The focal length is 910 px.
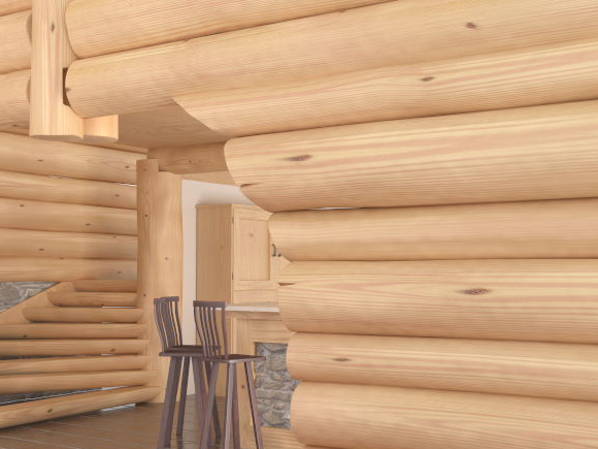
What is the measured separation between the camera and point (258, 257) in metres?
11.8

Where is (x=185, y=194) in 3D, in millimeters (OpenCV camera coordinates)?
(-1435, -374, 11561)

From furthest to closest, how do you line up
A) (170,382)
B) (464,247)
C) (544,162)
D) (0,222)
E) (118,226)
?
1. (118,226)
2. (0,222)
3. (170,382)
4. (464,247)
5. (544,162)

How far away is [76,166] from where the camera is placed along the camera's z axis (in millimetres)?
11598

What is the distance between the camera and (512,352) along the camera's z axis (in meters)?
4.90

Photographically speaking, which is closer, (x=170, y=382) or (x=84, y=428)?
(x=170, y=382)

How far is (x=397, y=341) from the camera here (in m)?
5.34

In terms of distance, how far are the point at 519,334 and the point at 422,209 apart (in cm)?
96

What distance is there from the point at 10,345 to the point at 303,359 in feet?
18.6

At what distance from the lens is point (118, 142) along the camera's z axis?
34.8ft

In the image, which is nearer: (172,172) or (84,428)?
(84,428)

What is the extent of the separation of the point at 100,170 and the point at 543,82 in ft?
26.4

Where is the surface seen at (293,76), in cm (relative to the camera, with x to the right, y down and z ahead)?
(-4, -94, 589)

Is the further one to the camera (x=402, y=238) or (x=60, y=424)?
(x=60, y=424)

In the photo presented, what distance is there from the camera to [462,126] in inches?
201

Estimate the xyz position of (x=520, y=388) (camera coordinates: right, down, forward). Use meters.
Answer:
(1.19, 0.88, 4.87)

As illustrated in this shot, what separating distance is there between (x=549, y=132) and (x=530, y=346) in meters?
1.14

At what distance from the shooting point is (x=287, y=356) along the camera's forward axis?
571cm

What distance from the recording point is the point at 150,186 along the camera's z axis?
11003mm

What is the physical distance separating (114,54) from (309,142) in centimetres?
200

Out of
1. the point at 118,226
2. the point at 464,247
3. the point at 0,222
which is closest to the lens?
the point at 464,247

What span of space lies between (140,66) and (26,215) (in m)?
5.03

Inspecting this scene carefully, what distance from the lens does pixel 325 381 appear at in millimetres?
5648
